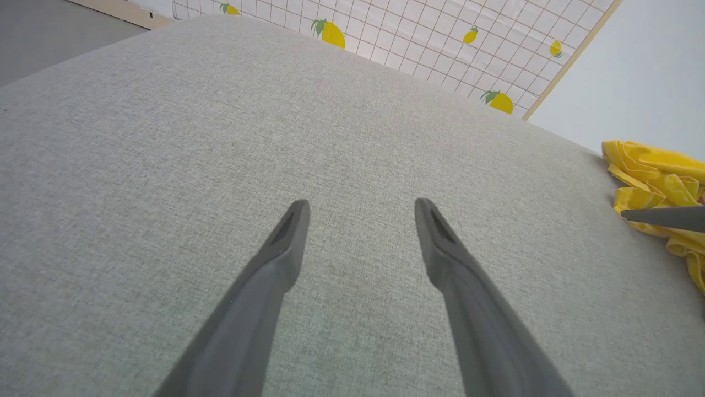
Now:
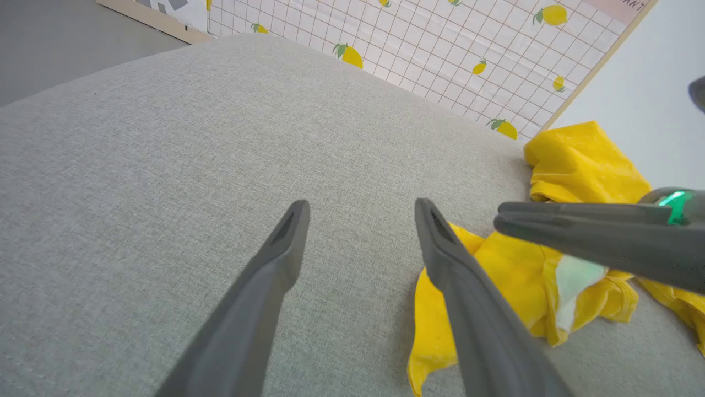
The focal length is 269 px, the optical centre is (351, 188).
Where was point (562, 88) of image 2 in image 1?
[559, 53]
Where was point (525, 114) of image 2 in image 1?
[521, 84]
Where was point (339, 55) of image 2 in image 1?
[318, 33]
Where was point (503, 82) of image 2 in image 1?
[497, 51]
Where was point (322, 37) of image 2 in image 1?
[298, 13]
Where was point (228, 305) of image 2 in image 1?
on the gripper
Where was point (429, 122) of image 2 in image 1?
[418, 106]
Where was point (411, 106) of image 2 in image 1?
[397, 87]
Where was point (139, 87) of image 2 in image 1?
[60, 96]
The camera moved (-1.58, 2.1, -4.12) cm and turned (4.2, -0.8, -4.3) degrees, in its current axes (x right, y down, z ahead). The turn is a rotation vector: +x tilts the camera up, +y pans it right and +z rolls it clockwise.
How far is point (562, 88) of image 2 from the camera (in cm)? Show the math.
Match in image 1: (559, 53)
Lens distortion: small
Without the rotation = (559, 53) rotated by (-4.2, 0.8, 4.3) degrees = (567, 91)
Shift in x = 567 - 562 = 5 px, too small to triangulate
Estimated depth: about 78.2 cm
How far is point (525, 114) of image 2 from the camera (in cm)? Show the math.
Match in image 1: (521, 84)
Lens distortion: small
Without the rotation = (521, 84) rotated by (-4.2, 0.8, 4.3) degrees = (529, 118)
Shift in x = 529 - 525 = 4 px, too small to triangulate
Estimated depth: about 85.2 cm
